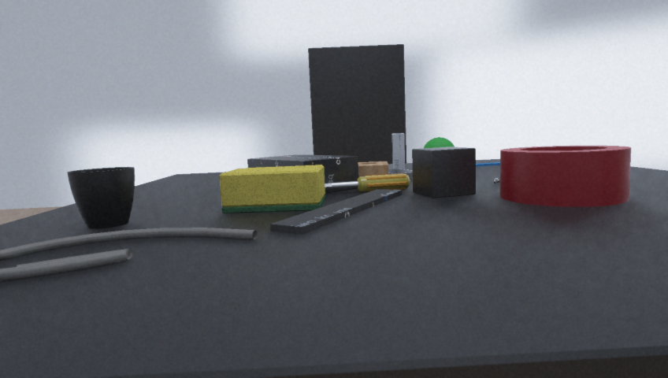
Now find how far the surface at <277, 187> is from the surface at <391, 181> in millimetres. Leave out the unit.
163
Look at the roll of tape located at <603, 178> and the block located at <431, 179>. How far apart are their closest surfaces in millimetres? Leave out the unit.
25
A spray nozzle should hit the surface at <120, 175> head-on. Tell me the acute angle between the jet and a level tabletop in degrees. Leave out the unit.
3
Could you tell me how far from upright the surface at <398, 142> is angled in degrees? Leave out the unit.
0
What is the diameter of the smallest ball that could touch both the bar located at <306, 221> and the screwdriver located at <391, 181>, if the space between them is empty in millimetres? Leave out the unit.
15
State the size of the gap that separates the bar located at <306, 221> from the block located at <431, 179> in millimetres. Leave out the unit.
19
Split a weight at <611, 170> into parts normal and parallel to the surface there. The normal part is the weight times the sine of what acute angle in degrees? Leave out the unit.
0
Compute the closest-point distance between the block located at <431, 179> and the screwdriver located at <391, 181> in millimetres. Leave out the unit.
20
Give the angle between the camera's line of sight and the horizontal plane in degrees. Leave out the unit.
8
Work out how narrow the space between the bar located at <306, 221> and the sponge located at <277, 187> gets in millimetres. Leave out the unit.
11
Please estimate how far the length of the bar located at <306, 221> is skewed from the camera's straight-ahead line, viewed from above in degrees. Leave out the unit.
31
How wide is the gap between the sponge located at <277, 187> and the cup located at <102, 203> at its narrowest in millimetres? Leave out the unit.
75
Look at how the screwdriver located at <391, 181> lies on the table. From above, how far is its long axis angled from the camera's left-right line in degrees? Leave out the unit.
8
